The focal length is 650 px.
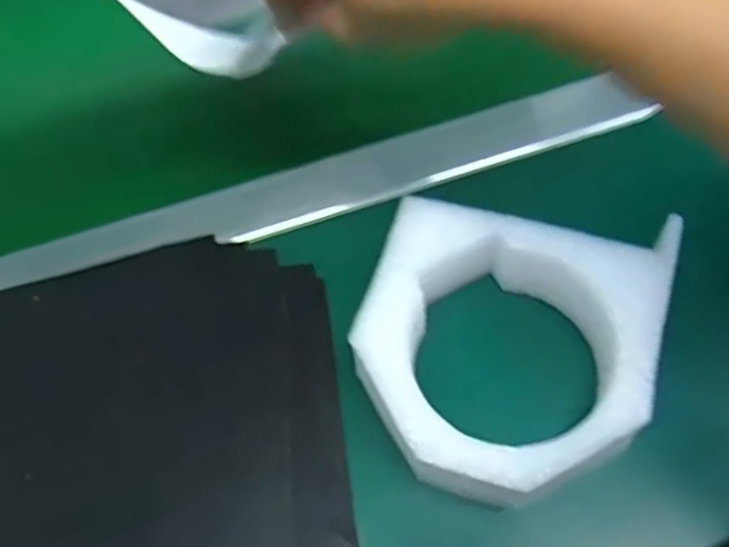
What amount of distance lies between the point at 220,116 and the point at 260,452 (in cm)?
92.2

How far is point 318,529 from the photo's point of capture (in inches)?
10.27

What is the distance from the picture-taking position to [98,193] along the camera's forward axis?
3.520ft

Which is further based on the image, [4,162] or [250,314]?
[4,162]

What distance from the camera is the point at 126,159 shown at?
107.7cm

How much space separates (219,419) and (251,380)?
23 mm

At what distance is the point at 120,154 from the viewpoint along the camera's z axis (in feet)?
3.513

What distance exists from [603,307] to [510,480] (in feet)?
0.281

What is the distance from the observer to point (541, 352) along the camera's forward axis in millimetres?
298

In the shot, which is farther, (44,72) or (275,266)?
(44,72)

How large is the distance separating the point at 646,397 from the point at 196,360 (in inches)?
7.85

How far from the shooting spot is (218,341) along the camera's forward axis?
318mm

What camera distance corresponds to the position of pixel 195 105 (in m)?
1.090

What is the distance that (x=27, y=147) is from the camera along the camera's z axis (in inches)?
38.87

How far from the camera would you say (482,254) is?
0.295 m

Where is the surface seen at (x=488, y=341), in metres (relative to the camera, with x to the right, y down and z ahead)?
(0.058, 0.032, 0.307)

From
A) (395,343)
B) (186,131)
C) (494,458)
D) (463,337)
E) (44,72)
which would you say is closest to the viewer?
(494,458)

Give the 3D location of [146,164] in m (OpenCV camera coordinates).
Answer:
(-0.364, -0.183, 1.096)

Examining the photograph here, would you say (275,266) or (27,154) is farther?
(27,154)

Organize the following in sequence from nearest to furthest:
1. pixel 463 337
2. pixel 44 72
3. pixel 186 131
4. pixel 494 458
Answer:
pixel 494 458 < pixel 463 337 < pixel 44 72 < pixel 186 131

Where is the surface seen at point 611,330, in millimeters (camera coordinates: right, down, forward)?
(101, 23, 266)

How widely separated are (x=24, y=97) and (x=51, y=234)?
0.209 m

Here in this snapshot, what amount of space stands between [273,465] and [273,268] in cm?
10.3
